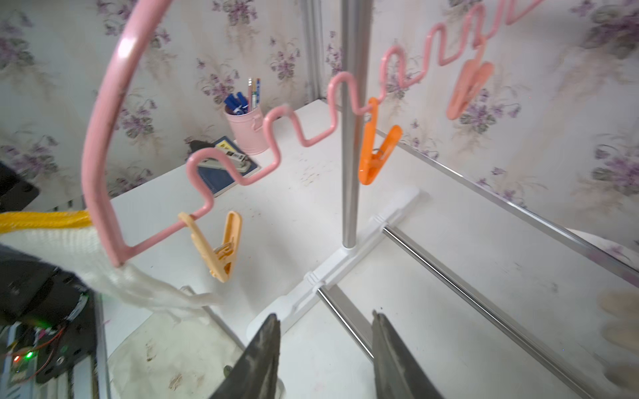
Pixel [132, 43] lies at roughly 8.0 centimetres from the camera.
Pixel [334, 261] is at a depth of 36.8 centimetres.
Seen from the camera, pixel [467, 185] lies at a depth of 53.0 centimetres.
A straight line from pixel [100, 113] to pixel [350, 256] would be 34.6 centimetres long.
